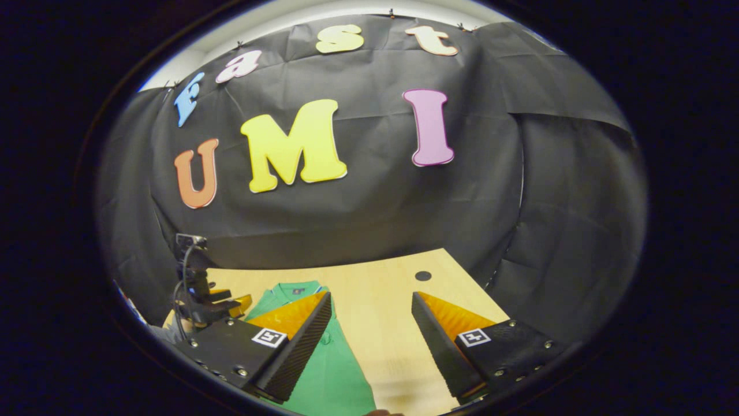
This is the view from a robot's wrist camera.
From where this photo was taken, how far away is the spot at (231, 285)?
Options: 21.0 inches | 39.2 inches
21.0 inches
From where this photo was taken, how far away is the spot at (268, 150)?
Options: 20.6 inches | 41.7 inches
20.6 inches
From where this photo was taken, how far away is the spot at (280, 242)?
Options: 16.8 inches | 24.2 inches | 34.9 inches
24.2 inches
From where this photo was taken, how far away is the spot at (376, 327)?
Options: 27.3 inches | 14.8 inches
14.8 inches
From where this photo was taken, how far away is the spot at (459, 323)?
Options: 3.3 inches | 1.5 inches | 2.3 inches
3.3 inches
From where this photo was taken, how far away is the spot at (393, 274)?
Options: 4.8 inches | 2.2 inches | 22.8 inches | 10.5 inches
22.8 inches
